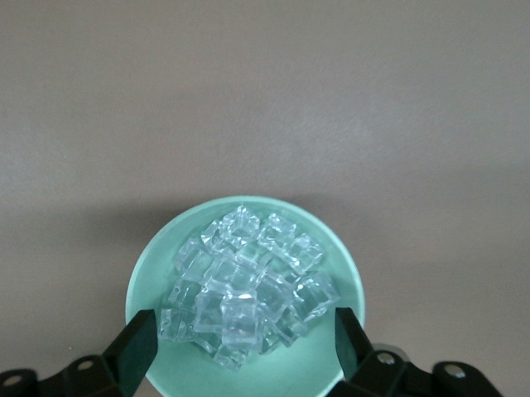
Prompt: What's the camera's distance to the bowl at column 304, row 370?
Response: 20.0 cm

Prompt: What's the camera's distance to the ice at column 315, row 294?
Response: 20.3 cm

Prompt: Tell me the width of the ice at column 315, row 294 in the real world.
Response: 2.8 cm

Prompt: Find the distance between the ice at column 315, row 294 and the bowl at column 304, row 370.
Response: 4.8 cm

